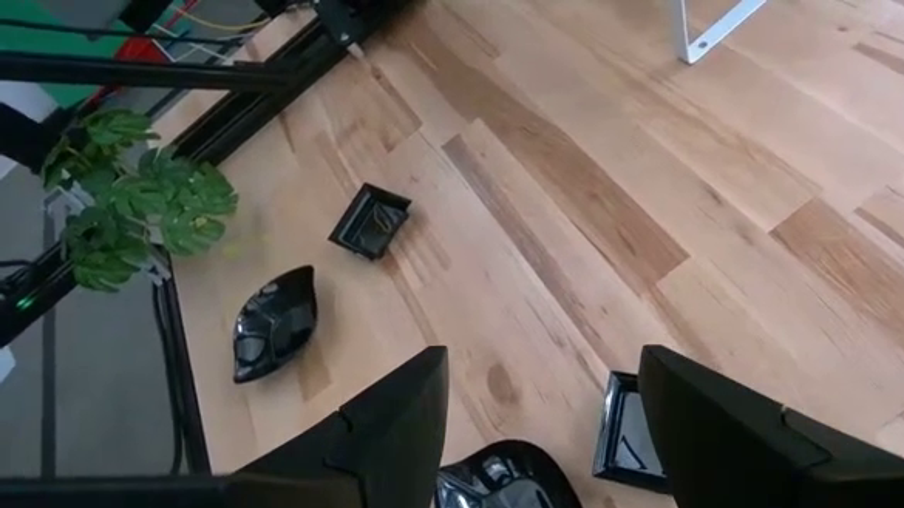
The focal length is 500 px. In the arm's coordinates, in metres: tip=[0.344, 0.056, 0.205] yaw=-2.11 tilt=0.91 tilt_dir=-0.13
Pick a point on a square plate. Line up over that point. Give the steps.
Square plate: pixel (628, 433)
Going straight down, the gripper lands at: (693, 459)
Error right in the image ~ -0.033 m
Error up in the image ~ 0.015 m
Image right, in the arm's axes = (cos(yaw), sin(yaw)) = (cos(-2.11), sin(-2.11)) = (-0.513, -0.858)
Image up, in the arm's axes = (-sin(yaw), cos(yaw)) = (0.858, -0.513)
Move = error right * image right + error up * image up = -0.033 * (-0.513, -0.858) + 0.015 * (0.858, -0.513) = (0.030, 0.021) m
Target = tip + move = (0.344, 0.056) + (0.030, 0.021) = (0.374, 0.077) m
Length of the move = sqrt(0.030**2 + 0.021**2) = 0.037 m
Lined up before moving (within 0.02 m)? 0.037 >= 0.02, so no
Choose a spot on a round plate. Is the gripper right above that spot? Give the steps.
Round plate: pixel (510, 502)
Going straight down, the gripper lands at: (693, 459)
Error right in the image ~ -0.101 m
Error up in the image ~ -0.022 m
Image right, in the arm's axes = (cos(yaw), sin(yaw)) = (cos(-2.11), sin(-2.11)) = (-0.513, -0.858)
Image up, in the arm's axes = (-sin(yaw), cos(yaw)) = (0.858, -0.513)
Move = error right * image right + error up * image up = -0.101 * (-0.513, -0.858) + (-0.022) * (0.858, -0.513) = (0.033, 0.098) m
Target = tip + move = (0.344, 0.056) + (0.033, 0.098) = (0.377, 0.154) m
Length of the move = sqrt(0.033**2 + 0.098**2) = 0.103 m
Lined up (within 0.02 m)? 0.103 >= 0.02, so no
